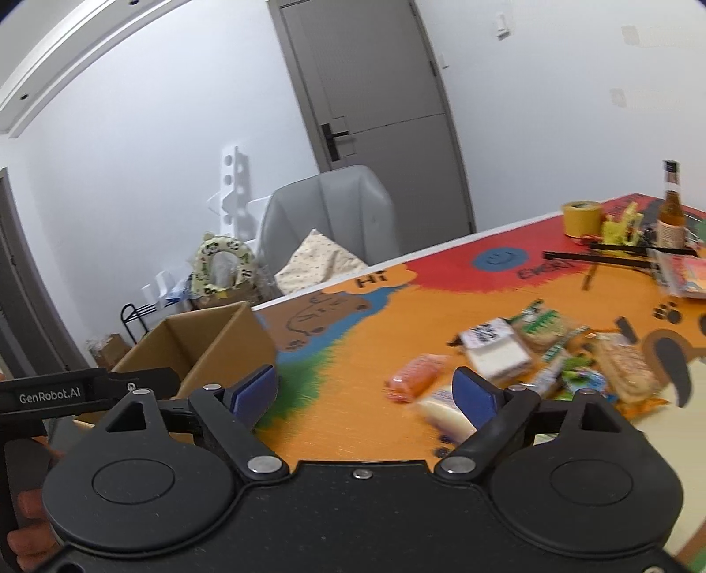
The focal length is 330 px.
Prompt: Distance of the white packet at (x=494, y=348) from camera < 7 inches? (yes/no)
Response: no

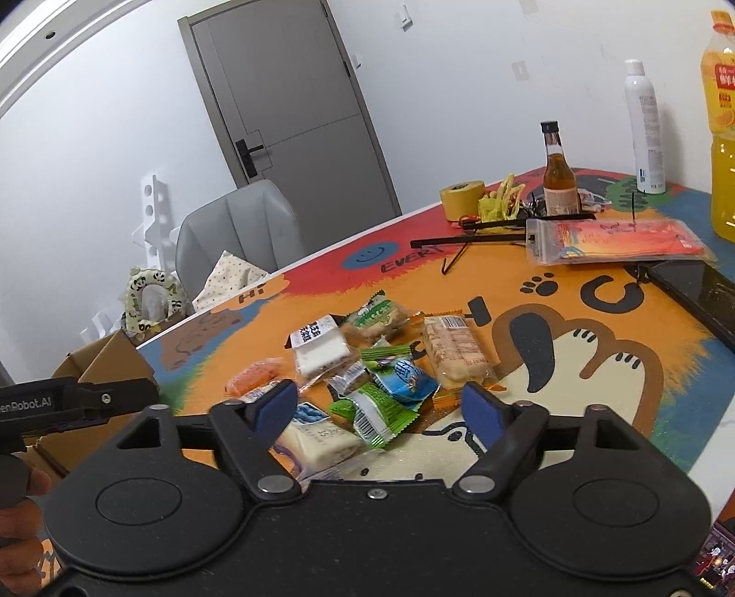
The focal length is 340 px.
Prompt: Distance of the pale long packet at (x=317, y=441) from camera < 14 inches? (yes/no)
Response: yes

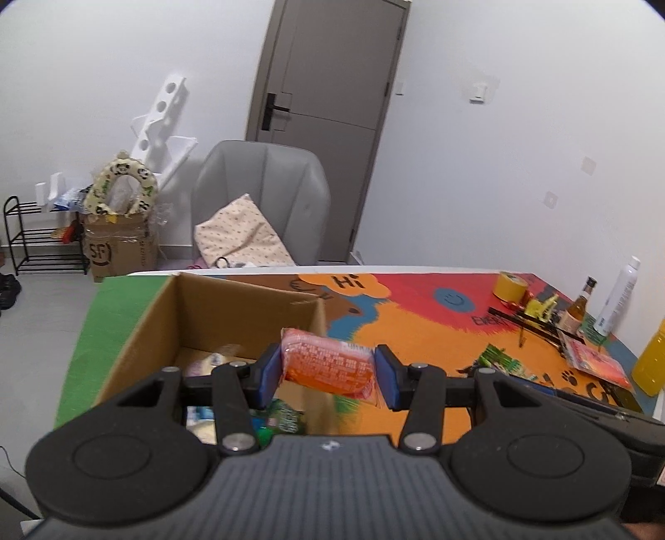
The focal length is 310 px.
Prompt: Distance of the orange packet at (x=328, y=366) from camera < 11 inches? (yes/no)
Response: yes

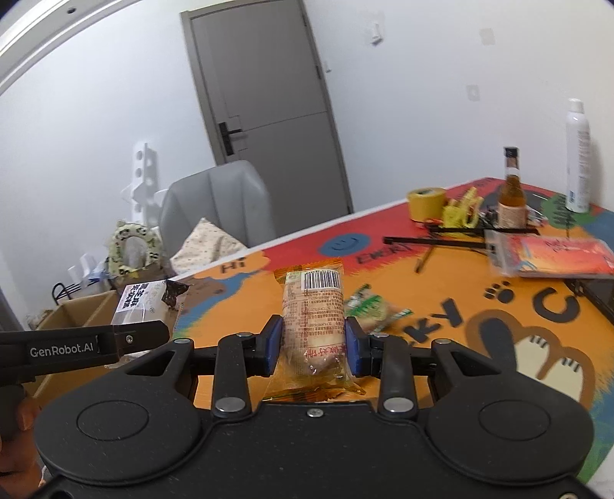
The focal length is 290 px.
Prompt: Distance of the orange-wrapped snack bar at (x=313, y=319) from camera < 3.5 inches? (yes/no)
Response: no

